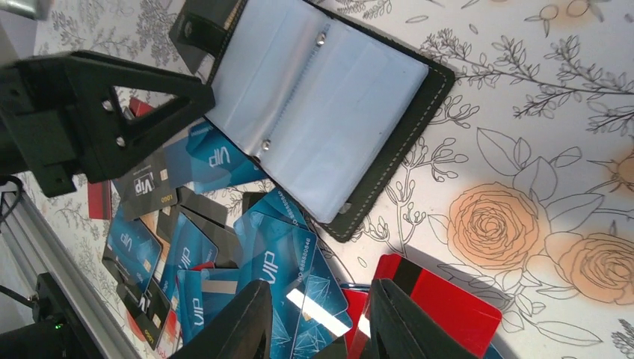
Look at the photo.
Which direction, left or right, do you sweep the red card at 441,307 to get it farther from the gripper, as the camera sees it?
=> Right.
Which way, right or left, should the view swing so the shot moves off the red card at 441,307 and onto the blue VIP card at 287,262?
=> Left.
